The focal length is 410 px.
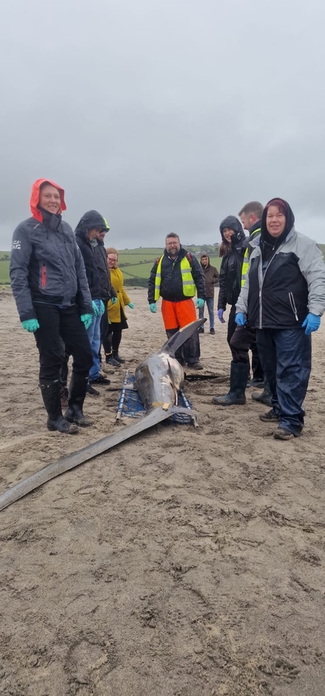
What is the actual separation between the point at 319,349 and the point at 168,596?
8225 millimetres

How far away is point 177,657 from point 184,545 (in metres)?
0.70

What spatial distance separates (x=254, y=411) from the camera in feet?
16.7

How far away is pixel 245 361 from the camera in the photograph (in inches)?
212

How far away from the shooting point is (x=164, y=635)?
1913 mm

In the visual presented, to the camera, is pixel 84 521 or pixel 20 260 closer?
pixel 84 521

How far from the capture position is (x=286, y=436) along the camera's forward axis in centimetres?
408

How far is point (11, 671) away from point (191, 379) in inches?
203

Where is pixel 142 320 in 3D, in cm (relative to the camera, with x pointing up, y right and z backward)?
(110, -81, -1617)

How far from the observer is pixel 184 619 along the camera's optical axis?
6.57 feet

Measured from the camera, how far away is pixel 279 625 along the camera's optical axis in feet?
6.42

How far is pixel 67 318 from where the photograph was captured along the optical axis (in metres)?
4.41

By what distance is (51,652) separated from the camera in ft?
6.06

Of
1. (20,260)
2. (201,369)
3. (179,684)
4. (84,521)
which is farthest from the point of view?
(201,369)

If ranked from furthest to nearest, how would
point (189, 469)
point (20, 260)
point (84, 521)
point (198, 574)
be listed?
point (20, 260)
point (189, 469)
point (84, 521)
point (198, 574)

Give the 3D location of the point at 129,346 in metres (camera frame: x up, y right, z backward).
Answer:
(0.04, -0.82, -10.17)

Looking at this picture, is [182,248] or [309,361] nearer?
[309,361]

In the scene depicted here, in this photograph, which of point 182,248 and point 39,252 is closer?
point 39,252

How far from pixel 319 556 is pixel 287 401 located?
6.62 ft

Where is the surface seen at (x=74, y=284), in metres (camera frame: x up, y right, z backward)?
(0.69, -0.95, -4.40)

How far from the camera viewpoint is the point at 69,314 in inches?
174

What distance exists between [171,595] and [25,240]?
3359 mm

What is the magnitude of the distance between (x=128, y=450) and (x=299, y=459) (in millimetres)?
1553
